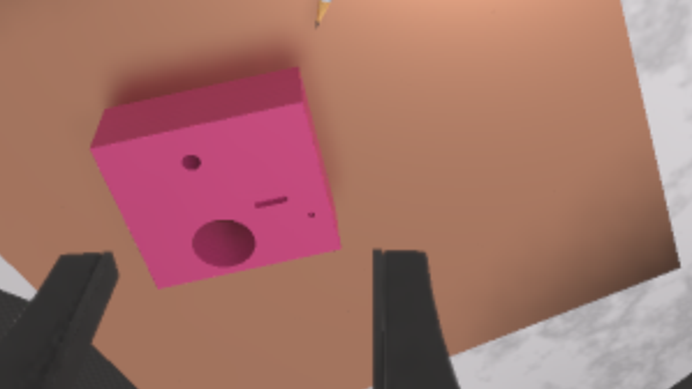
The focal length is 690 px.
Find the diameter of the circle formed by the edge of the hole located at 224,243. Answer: 40mm
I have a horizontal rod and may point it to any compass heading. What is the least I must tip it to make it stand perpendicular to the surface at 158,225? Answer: 90 degrees
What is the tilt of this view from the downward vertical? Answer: 37 degrees
